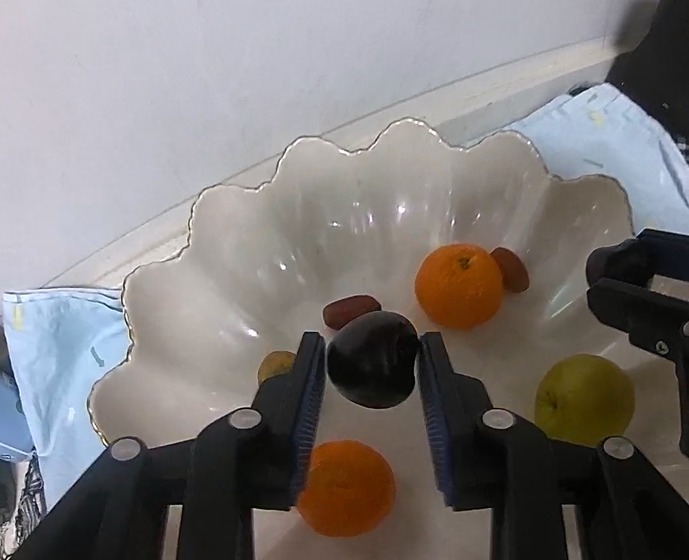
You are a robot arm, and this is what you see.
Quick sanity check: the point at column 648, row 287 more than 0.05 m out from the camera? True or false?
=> true
